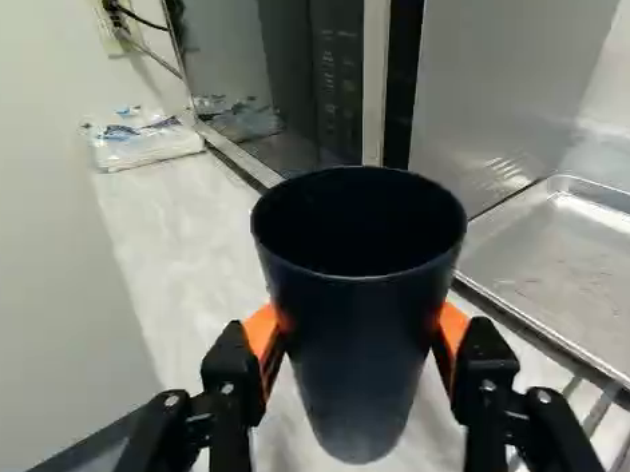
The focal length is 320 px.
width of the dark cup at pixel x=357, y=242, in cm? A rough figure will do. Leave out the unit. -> 7
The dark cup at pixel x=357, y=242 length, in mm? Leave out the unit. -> 127
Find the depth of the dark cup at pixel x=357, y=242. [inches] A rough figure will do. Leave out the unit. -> 7
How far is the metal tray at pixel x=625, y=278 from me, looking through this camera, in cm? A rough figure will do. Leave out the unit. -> 33
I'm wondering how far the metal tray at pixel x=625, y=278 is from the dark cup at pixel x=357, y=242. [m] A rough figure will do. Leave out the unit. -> 0.32
